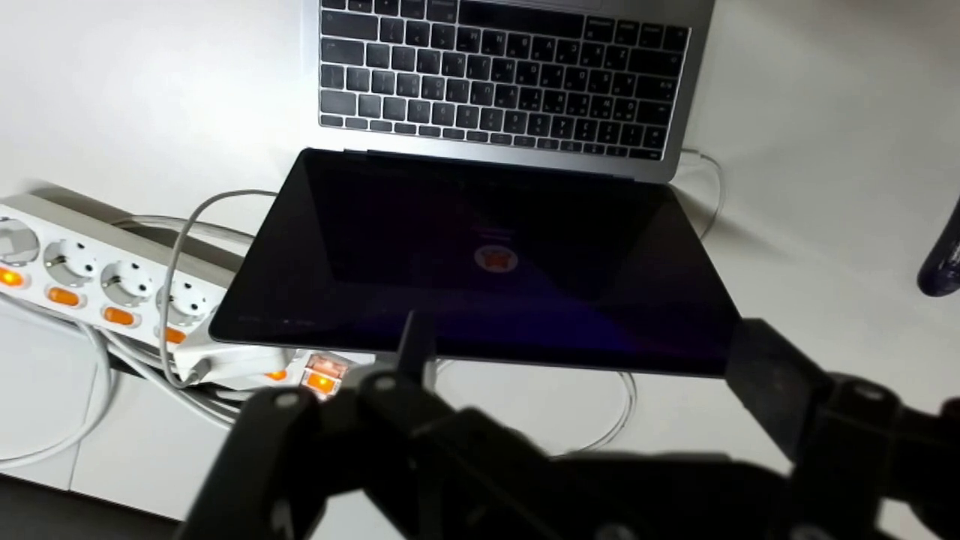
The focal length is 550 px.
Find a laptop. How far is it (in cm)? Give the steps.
Position in the image: (541, 83)
Endpoints: (309, 91), (694, 91)
Apparent size = 694 − 309 = 385 px
Actual size ≈ 29.9 cm
Distance = focal length × actual size ÷ apparent size = 550 × 29.9 ÷ 385 = 42.7 cm
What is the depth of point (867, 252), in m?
0.501
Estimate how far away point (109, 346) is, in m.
0.482
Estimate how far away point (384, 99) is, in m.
0.426
